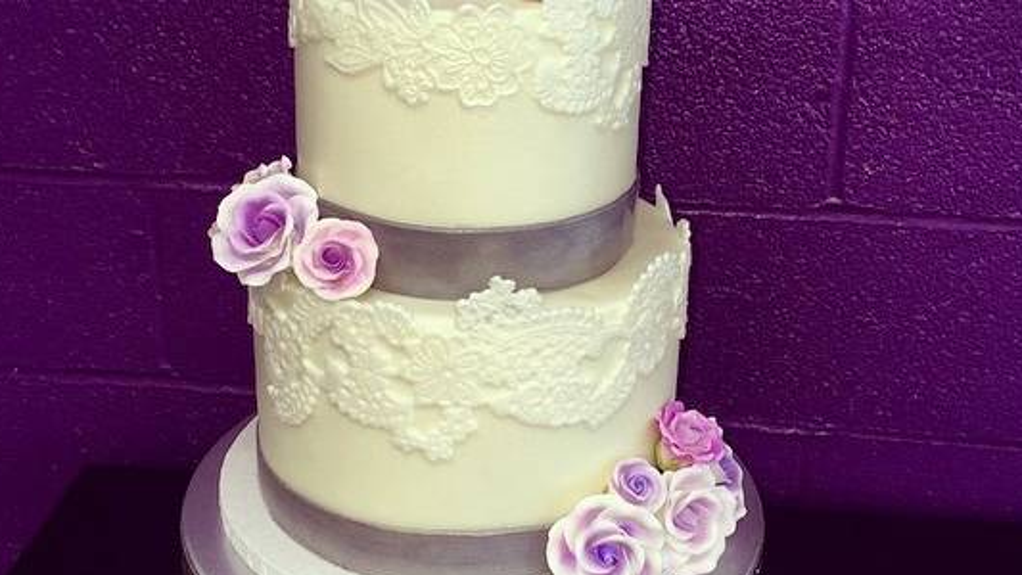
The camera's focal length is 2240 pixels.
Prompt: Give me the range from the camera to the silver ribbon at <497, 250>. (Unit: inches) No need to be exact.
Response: 52 inches.

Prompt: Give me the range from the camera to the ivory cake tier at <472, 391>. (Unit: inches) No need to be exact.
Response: 52 inches.

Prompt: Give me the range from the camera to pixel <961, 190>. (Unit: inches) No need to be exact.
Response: 67 inches.

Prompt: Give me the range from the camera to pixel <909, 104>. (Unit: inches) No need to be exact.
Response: 66 inches.

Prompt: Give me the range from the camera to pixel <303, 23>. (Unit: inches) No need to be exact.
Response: 52 inches.

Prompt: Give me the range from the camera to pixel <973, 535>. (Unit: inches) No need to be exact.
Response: 71 inches.

